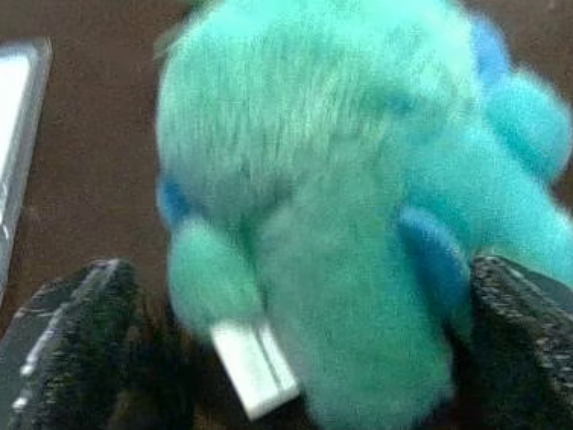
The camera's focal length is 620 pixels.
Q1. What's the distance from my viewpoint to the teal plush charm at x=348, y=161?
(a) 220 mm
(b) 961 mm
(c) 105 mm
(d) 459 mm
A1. c

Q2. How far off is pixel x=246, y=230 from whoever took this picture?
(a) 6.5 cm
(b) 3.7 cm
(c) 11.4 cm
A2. c

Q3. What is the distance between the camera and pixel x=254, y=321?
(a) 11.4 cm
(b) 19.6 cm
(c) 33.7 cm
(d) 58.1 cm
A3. a

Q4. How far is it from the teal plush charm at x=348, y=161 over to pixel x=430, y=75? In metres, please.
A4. 0.021 m

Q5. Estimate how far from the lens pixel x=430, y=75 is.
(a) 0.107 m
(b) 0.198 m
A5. a

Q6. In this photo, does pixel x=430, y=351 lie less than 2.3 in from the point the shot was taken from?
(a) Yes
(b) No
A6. b

